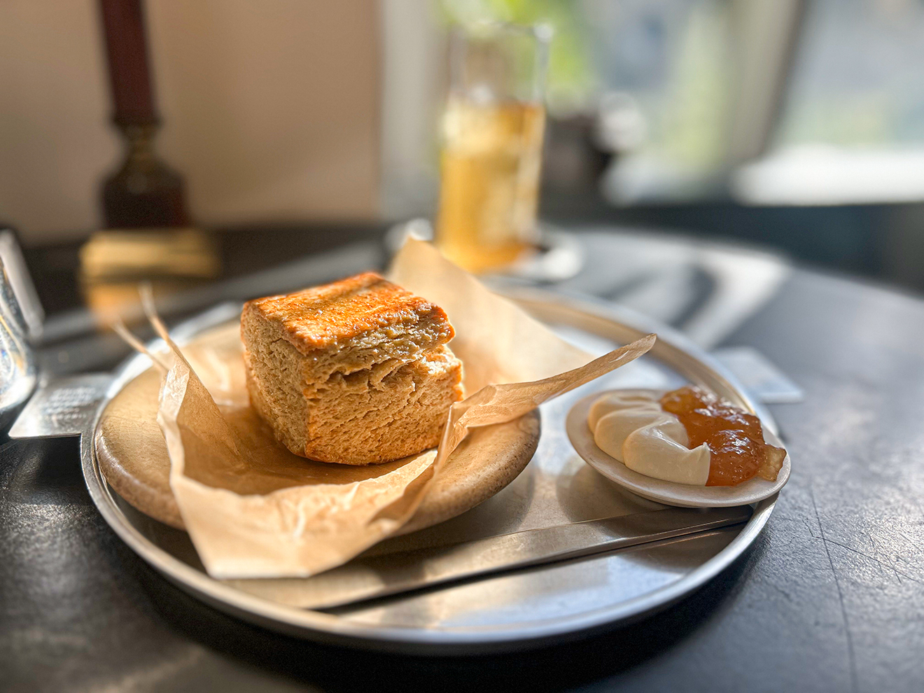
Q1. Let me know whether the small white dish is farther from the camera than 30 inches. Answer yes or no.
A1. No

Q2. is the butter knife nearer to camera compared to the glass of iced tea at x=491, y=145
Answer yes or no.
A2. Yes

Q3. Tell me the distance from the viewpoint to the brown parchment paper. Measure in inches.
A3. 13

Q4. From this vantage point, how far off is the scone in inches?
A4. 14

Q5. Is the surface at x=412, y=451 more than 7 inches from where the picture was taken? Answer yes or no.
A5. Yes

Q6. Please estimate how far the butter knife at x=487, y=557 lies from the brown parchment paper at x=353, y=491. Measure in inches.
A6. 2

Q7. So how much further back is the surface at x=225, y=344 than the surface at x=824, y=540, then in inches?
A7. 4

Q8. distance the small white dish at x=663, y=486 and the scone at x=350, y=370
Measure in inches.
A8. 5

